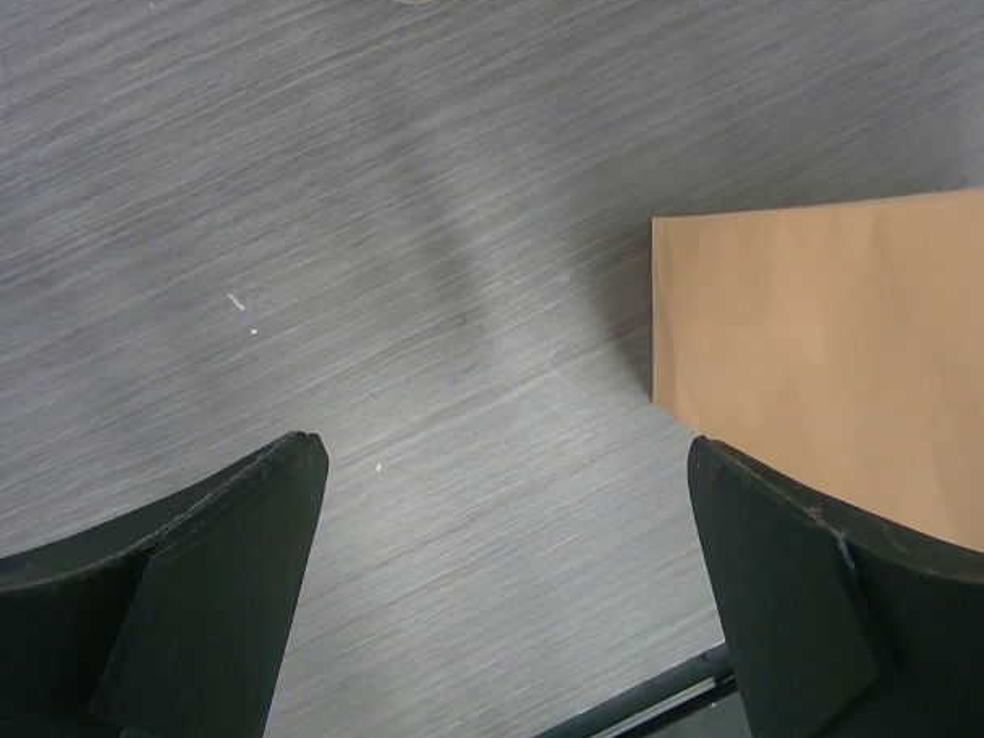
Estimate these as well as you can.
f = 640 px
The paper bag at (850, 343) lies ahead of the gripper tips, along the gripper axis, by 5 centimetres.
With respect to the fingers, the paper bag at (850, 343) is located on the right.
